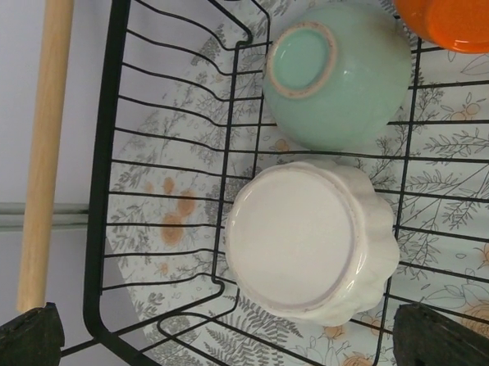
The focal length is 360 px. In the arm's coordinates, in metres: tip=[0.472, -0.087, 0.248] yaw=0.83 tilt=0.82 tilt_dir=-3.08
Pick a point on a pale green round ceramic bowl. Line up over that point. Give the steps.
Pale green round ceramic bowl: pixel (336, 78)
Going straight down, the gripper lands at: (411, 259)
Gap right in the image ≈ -0.022 m
Gap up in the image ≈ 0.126 m
Image right, in the arm's axes = (cos(yaw), sin(yaw)) = (cos(0.83), sin(0.83)) = (0.675, 0.738)
Image up, in the arm's axes = (-sin(yaw), cos(yaw)) = (-0.738, 0.675)
Move = gap right × image right + gap up × image up = -0.022 × (0.675, 0.738) + 0.126 × (-0.738, 0.675) = (-0.108, 0.069) m
Goal = tip + move = (0.472, -0.087) + (-0.108, 0.069) = (0.364, -0.018) m
Distance to move = √((-0.108)² + 0.069²) = 0.128 m
Lined up before the move (within 0.02 m)? 0.128 ≥ 0.02, so no
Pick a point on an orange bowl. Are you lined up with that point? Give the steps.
Orange bowl: pixel (472, 26)
Going straight down, the gripper lands at: (411, 259)
Gap right in the image ≈ 0.055 m
Gap up in the image ≈ 0.133 m
Image right, in the arm's axes = (cos(yaw), sin(yaw)) = (cos(0.83), sin(0.83)) = (0.675, 0.738)
Image up, in the arm's axes = (-sin(yaw), cos(yaw)) = (-0.738, 0.675)
Move = gap right × image right + gap up × image up = 0.055 × (0.675, 0.738) + 0.133 × (-0.738, 0.675) = (-0.061, 0.130) m
Goal = tip + move = (0.472, -0.087) + (-0.061, 0.130) = (0.411, 0.043) m
Distance to move = √((-0.061)² + 0.130²) = 0.144 m
Lined up (within 0.02 m)? 0.144 ≥ 0.02, so no
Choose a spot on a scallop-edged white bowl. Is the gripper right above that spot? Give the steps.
Scallop-edged white bowl: pixel (313, 247)
Going straight down, the gripper lands at: (411, 259)
Gap right in the image ≈ -0.051 m
Gap up in the image ≈ 0.011 m
Image right, in the arm's axes = (cos(yaw), sin(yaw)) = (cos(0.83), sin(0.83)) = (0.675, 0.738)
Image up, in the arm's axes = (-sin(yaw), cos(yaw)) = (-0.738, 0.675)
Move = gap right × image right + gap up × image up = -0.051 × (0.675, 0.738) + 0.011 × (-0.738, 0.675) = (-0.043, -0.030) m
Goal = tip + move = (0.472, -0.087) + (-0.043, -0.030) = (0.429, -0.117) m
Distance to move = √((-0.043)² + (-0.030)²) = 0.052 m
Lined up (within 0.02 m)? 0.052 ≥ 0.02, so no
